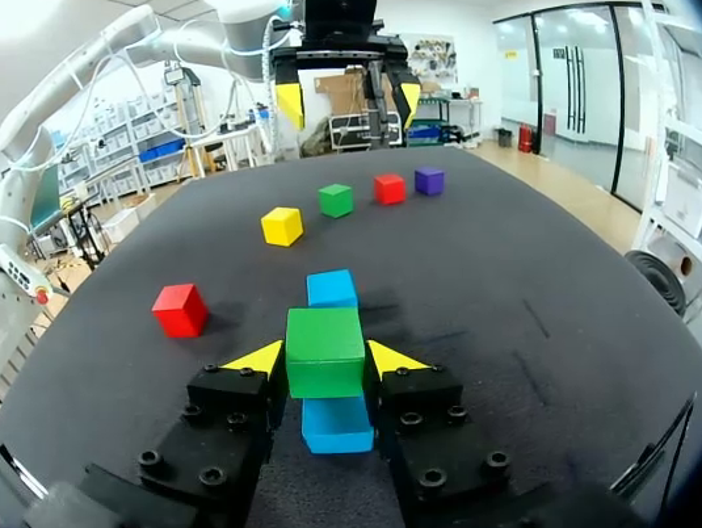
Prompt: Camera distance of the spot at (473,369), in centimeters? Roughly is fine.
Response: 15

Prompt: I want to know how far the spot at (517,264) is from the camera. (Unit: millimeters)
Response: 222

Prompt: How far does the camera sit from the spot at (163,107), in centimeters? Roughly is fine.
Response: 310

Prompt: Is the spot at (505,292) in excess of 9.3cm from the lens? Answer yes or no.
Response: yes

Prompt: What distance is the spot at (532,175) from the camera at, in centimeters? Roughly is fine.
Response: 261

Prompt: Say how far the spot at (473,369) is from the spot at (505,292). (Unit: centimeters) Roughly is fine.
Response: 8

